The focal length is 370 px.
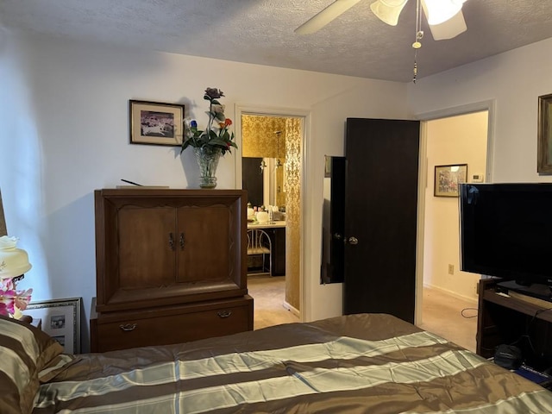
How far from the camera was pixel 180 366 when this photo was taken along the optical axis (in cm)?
142

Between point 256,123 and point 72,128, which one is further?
point 256,123

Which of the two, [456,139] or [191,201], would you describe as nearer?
[191,201]

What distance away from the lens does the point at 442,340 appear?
1.71 m

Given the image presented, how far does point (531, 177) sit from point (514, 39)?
98 cm

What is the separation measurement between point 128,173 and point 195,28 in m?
1.17

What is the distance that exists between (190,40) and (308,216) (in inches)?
69.5

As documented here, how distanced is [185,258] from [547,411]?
2060 mm

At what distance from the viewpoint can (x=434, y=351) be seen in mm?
1577

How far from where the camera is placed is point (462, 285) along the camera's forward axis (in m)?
4.48

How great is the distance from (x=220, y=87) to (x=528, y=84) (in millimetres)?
2333

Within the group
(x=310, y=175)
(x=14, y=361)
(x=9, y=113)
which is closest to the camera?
(x=14, y=361)

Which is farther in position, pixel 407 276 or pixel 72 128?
pixel 407 276

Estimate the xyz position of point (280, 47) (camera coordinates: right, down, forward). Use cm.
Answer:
(4, -118, 273)

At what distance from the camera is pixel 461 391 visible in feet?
4.20

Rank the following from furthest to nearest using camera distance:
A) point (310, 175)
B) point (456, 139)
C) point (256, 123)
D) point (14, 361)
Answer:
point (256, 123) → point (456, 139) → point (310, 175) → point (14, 361)

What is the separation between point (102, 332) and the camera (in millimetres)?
2266

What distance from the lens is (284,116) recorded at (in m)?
3.36

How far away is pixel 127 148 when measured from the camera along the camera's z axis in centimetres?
280

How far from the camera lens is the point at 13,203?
2.55m

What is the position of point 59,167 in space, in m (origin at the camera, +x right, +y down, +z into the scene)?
(-1.55, -0.28, 2.64)

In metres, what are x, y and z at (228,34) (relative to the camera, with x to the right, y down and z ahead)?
(-0.32, -1.17, 2.49)

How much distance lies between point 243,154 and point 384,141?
2741mm
